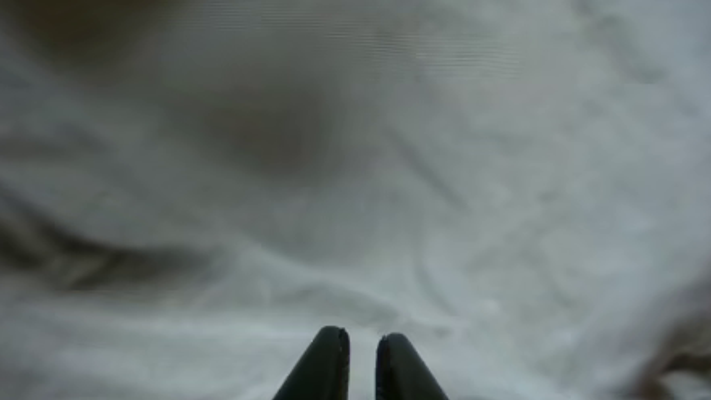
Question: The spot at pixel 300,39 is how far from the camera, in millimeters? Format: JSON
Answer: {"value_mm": 139}

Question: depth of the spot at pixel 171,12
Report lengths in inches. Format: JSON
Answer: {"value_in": 5.0}

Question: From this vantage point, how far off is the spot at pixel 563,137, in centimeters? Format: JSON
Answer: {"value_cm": 18.2}

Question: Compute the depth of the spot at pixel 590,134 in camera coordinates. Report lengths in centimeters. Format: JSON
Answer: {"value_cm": 18.4}

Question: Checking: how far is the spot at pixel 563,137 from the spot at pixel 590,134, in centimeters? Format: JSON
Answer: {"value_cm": 1.1}

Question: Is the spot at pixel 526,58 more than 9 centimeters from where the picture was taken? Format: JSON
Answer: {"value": true}

